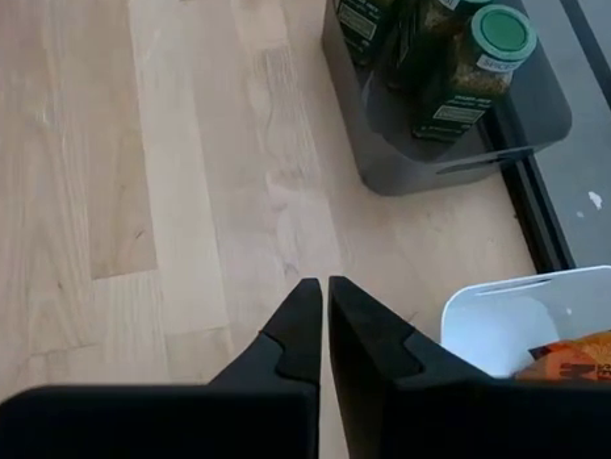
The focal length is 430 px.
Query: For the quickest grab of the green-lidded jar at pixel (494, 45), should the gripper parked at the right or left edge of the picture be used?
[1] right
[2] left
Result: 1
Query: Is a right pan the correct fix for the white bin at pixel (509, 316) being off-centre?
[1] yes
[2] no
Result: 1
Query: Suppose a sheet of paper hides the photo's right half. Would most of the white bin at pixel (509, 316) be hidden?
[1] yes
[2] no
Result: 1
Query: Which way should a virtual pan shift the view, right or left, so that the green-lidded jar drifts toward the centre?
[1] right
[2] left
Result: 1
